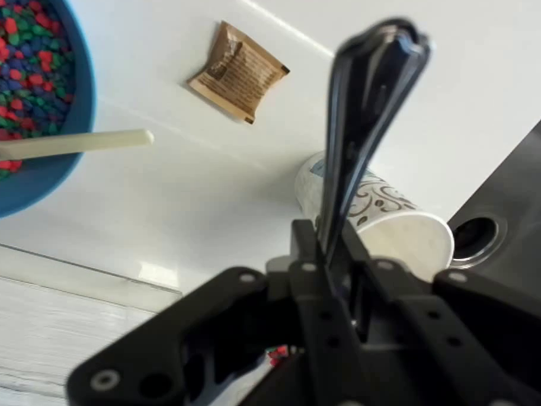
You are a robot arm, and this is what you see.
What's the z-distance of the pale spoon at <77, 144> from the camera (centimeters)? 23.9
From this photo, how wide is the brown packet at <238, 73> (centimeters)? 4.7
